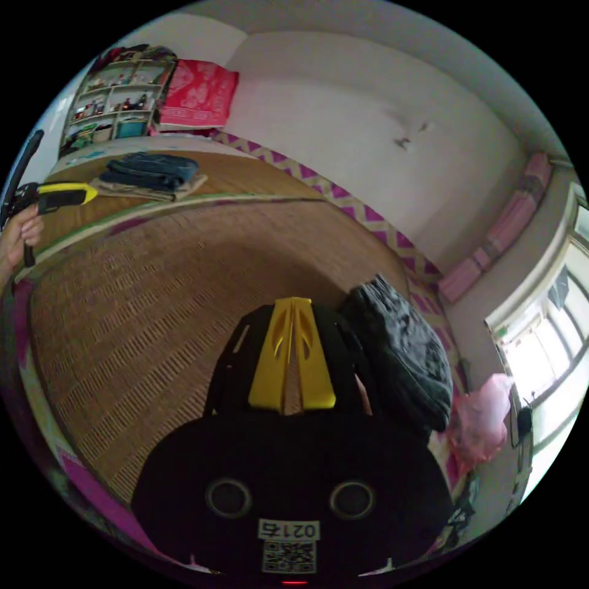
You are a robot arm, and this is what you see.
* **camera range to the surface at [364, 192]:** 1.6 meters
* **camera depth of the surface at [381, 172]:** 1.4 meters
* **sensor-to-surface at [295, 175] distance:** 1.8 meters
* **the surface at [434, 182] depth:** 1.2 meters
* **the surface at [364, 192] → the surface at [381, 172] length:** 0.3 meters
* **the surface at [448, 257] distance to camera:** 1.4 meters
